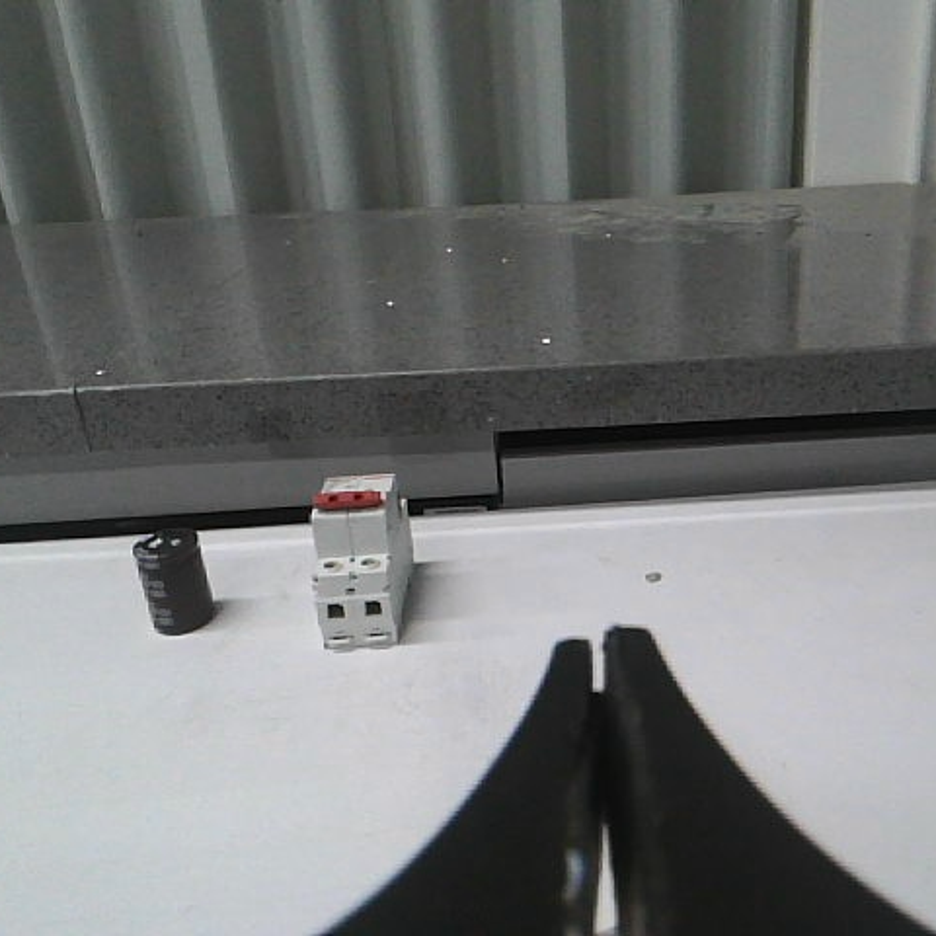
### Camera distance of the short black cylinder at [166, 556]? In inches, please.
approx. 18.5in

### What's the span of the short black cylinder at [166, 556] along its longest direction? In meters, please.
approx. 0.053m

